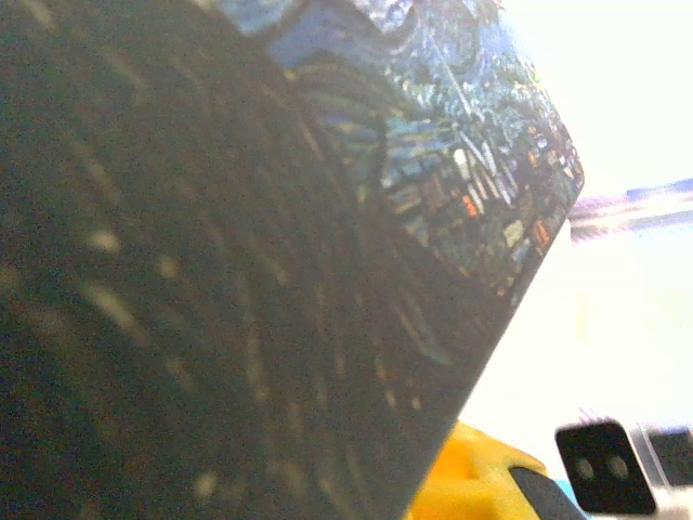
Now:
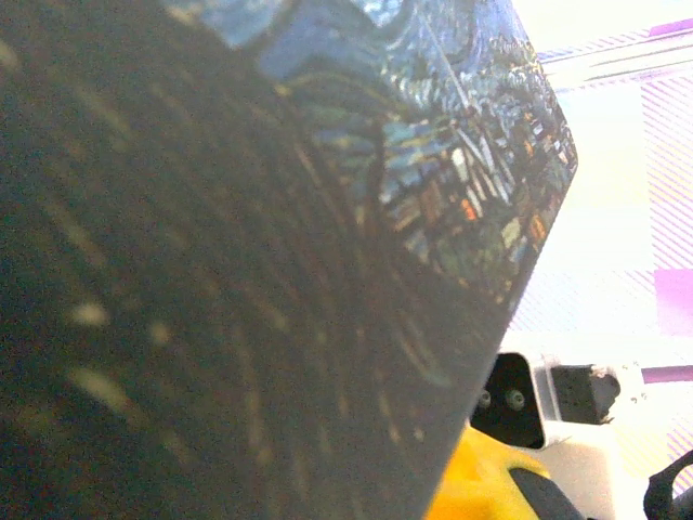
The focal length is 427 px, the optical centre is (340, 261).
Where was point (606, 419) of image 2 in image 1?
out of view
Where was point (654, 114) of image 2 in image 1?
out of view
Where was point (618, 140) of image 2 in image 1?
out of view
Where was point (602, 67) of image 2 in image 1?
out of view
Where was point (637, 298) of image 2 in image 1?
out of view
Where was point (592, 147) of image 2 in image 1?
out of view
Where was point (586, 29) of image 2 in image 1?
out of view
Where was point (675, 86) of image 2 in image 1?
out of view
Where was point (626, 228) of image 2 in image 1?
out of view
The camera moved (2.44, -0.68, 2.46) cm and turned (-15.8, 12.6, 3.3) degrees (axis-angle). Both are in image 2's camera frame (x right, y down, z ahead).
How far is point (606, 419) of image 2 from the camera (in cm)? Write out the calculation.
Same point in image 1: out of view, so can't triangulate
Estimated depth ≈ 17.1 cm
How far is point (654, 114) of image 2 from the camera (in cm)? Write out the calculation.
Same point in image 1: out of view, so can't triangulate
Estimated depth ≈ 58.1 cm
